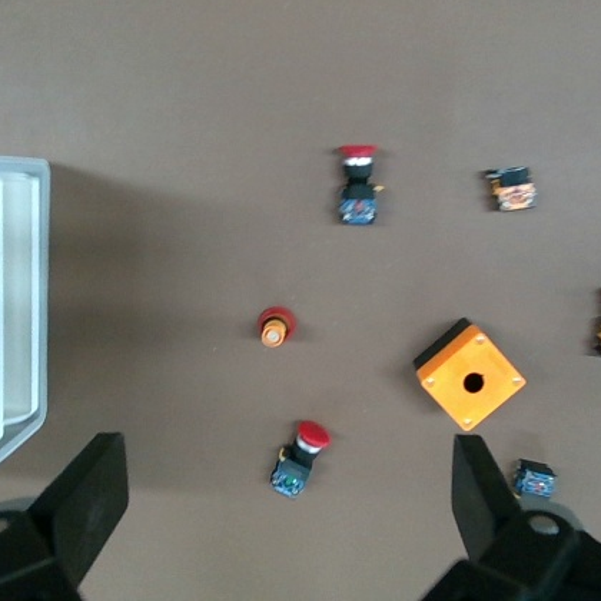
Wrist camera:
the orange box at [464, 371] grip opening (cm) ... 7.9
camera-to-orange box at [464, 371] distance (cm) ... 54.5
